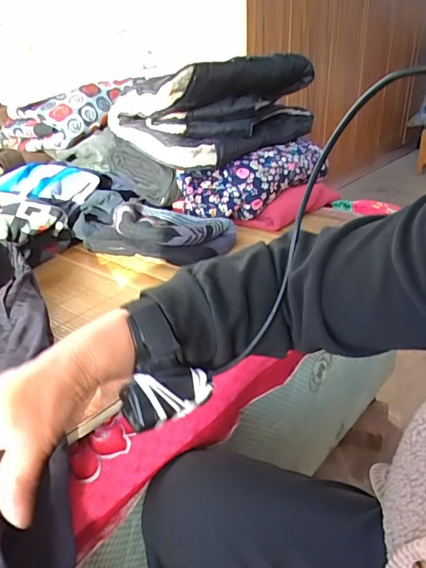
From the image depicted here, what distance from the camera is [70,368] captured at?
1.011ft

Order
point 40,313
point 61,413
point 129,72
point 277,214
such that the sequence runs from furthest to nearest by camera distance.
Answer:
point 129,72
point 277,214
point 40,313
point 61,413

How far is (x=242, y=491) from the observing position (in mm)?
381

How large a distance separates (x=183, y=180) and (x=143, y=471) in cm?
57.7

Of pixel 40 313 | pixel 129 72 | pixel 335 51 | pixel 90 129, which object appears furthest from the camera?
pixel 335 51

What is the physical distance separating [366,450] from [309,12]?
201.1 cm

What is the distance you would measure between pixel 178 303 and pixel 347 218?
630mm

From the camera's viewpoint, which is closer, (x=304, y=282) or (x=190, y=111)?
(x=304, y=282)

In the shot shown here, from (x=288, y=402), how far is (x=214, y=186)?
40.7 centimetres

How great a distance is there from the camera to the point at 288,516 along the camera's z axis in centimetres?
37.1

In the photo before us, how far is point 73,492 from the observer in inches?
14.36

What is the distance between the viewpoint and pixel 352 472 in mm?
983

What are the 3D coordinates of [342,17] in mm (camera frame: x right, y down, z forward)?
(700, -1436, 2431)

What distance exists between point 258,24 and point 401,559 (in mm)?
2005

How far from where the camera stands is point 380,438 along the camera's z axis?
3.292ft

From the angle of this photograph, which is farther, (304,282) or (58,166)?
(58,166)

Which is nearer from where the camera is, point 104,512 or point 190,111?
point 104,512

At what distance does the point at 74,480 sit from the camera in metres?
0.371

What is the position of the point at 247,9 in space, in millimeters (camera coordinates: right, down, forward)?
(136, -1064, 1749)

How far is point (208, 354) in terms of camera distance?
373 mm

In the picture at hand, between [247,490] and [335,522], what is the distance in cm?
7.9

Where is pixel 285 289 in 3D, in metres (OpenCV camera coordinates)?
(0.059, 0.004, 0.367)

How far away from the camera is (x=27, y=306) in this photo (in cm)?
48.1
